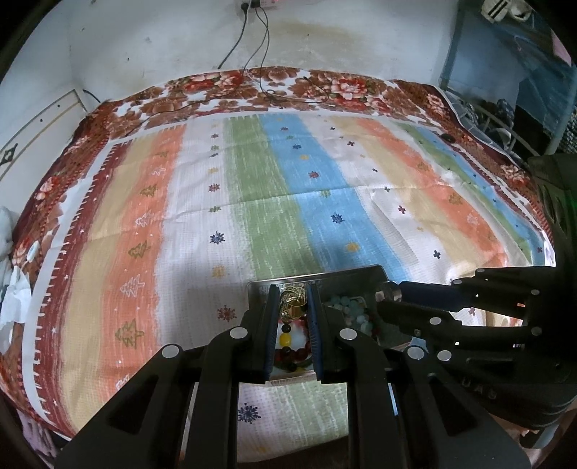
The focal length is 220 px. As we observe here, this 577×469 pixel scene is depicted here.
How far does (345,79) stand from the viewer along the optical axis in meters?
0.812

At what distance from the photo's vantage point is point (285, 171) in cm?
42.4

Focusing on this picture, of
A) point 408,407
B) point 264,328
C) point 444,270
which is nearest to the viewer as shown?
point 408,407

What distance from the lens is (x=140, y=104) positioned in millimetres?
637

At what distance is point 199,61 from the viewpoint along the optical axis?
728 millimetres

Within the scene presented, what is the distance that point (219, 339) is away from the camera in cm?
7.3

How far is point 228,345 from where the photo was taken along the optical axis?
2.78 inches

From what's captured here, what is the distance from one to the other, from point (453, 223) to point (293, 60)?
1.008 meters

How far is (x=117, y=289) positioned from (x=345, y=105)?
0.924 meters

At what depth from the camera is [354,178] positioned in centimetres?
42.7

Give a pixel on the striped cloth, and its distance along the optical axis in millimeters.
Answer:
[274, 202], 364 millimeters

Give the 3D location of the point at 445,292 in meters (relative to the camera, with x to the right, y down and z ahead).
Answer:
(0.104, 0.037, 0.122)

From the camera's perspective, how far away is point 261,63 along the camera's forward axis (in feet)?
2.668

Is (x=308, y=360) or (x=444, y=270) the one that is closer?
(x=308, y=360)

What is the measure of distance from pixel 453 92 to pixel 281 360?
5.629 ft

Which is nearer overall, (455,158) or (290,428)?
(290,428)

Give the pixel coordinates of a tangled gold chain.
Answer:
(290,303)

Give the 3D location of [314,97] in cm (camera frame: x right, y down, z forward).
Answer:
(9.1, -57.7, 77.5)

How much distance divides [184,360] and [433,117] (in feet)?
4.280
